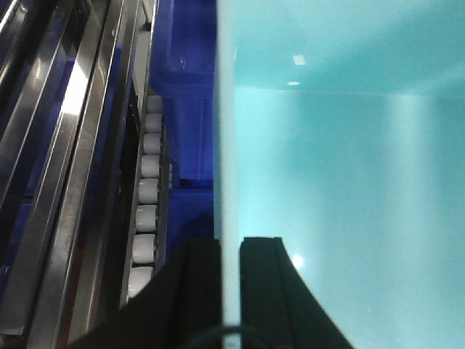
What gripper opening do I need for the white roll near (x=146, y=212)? 2.2 centimetres.
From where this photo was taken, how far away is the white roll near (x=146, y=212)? 41.9 centimetres.
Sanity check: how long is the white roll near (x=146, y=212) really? 3.2 centimetres.
